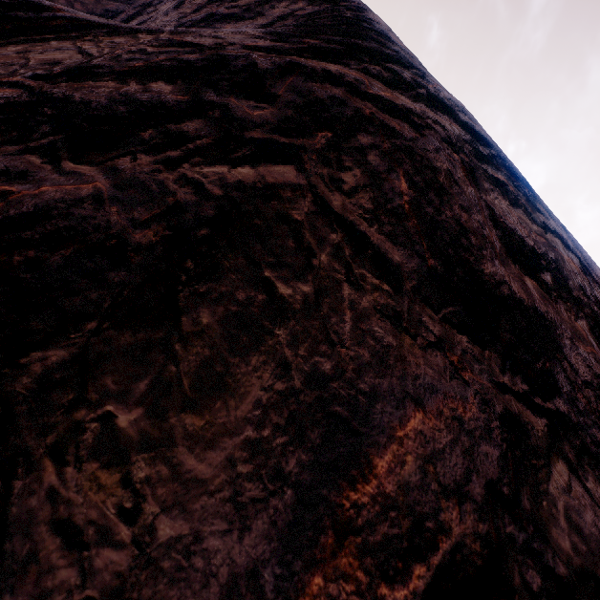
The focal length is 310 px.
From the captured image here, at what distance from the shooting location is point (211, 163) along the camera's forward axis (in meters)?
1.12

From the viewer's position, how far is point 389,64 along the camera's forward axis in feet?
7.40

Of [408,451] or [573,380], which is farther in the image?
[573,380]

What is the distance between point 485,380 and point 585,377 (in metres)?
0.58

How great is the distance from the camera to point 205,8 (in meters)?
5.59

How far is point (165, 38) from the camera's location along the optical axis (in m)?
1.91

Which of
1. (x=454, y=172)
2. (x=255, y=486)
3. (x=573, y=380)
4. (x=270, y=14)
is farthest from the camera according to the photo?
(x=270, y=14)

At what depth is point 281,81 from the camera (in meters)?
1.58

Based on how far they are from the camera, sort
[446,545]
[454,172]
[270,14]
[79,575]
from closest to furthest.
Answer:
[79,575] < [446,545] < [454,172] < [270,14]

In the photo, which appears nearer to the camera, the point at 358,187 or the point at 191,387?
the point at 191,387

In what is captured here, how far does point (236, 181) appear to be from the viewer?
3.55 ft

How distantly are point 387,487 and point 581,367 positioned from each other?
1.13m

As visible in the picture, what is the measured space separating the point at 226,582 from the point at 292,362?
1.40 feet

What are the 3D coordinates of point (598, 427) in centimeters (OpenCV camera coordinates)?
(108, 46, 111)

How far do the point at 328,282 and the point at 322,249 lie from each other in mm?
132

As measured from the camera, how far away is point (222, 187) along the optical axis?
105cm

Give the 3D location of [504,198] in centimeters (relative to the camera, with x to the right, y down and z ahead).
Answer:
(117, -58, 175)

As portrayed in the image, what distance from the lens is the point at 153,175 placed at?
3.34 feet

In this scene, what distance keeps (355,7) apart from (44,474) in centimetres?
662

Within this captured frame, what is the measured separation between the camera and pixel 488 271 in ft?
4.22

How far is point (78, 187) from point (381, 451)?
1.13 meters

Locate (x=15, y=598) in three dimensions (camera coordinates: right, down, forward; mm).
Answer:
(-392, 411, 422)

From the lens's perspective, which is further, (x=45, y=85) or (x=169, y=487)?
(x=45, y=85)
